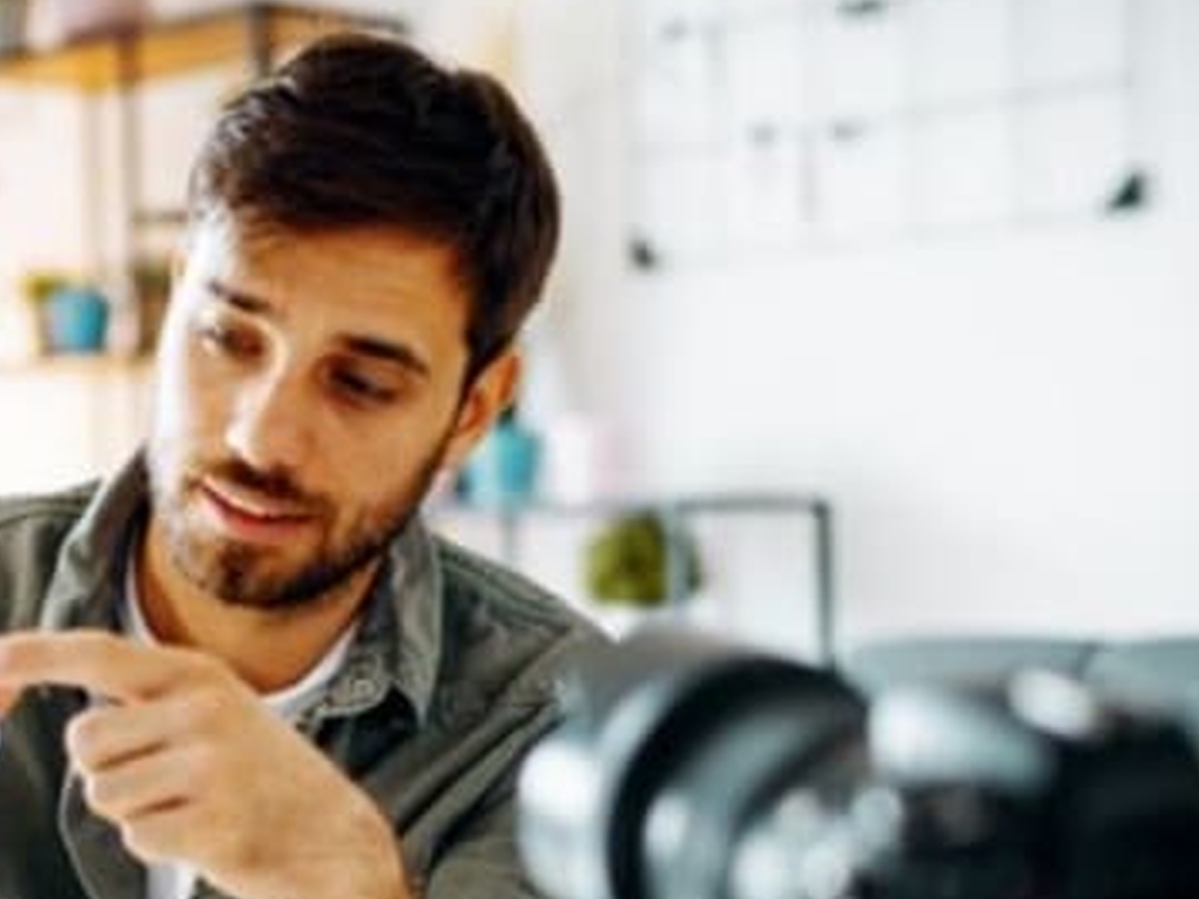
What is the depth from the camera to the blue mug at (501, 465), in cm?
288.5
